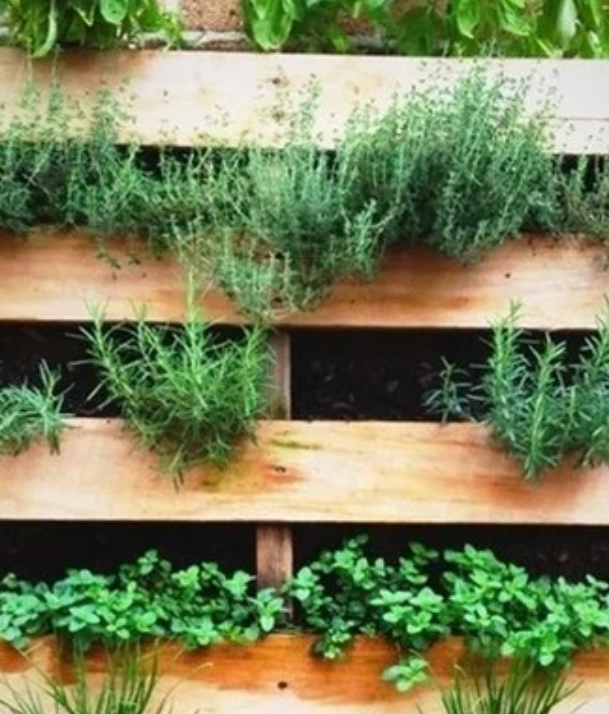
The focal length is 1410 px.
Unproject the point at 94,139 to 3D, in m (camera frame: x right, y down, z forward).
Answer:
(-0.30, -0.31, 2.04)

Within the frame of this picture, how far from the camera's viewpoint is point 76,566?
205 cm

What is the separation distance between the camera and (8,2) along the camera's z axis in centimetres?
214

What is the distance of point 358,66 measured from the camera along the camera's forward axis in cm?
213

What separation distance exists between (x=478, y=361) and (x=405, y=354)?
0.37 feet

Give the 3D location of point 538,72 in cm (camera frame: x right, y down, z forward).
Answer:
(35, -42, 214)

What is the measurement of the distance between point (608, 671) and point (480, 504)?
0.98 feet

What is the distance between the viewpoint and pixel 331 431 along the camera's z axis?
6.59ft

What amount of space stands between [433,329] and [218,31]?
2.56 feet

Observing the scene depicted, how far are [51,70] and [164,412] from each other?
544mm

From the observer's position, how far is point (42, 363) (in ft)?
6.71

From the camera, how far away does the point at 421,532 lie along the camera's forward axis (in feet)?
6.97

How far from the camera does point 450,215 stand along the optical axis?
1.98m

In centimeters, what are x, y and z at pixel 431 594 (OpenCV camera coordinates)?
(18, 33, 194)

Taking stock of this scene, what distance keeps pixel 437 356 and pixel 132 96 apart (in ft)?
1.95

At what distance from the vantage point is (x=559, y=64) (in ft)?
7.01

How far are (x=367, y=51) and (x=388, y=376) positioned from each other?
0.57m

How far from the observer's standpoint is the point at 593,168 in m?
2.17
